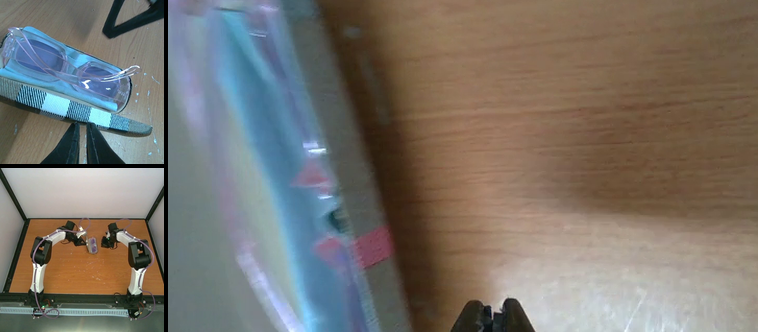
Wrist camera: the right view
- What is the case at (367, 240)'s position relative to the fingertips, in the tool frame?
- 3.6 cm to the left, then 0.3 cm up, then 2.4 cm forward
